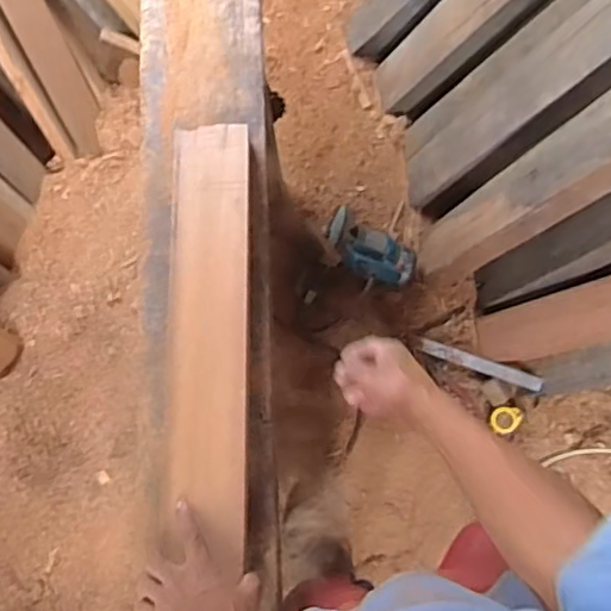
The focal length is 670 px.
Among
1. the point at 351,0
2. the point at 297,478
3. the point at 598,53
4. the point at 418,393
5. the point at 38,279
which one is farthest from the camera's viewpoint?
the point at 351,0

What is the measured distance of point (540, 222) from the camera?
126.2 cm

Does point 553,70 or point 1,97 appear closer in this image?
point 553,70

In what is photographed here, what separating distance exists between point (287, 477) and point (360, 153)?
77.0 centimetres

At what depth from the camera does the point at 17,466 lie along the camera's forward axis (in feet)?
3.452

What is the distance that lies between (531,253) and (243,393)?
771 mm

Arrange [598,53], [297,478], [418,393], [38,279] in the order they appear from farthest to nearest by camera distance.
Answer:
[297,478], [38,279], [598,53], [418,393]

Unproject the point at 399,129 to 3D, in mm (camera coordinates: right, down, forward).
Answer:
(221, -416, 1595)

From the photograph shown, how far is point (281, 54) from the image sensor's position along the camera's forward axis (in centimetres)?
159.5

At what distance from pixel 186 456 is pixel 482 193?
838mm

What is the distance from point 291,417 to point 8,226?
683 millimetres

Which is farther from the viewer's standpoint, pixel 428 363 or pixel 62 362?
pixel 428 363

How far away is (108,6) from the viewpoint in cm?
139.7

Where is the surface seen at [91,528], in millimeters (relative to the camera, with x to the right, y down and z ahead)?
(-335, 348, 1028)

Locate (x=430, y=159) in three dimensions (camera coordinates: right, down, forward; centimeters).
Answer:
(27.4, -32.2, 149.2)

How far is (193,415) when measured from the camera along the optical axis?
827 mm

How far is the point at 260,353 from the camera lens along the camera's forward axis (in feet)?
2.912

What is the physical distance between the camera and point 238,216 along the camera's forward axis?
0.887 m

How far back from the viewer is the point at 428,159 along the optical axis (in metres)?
1.498

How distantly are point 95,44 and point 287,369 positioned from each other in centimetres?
83.9

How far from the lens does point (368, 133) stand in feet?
5.305

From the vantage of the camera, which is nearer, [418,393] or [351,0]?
[418,393]

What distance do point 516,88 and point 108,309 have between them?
85.3 cm
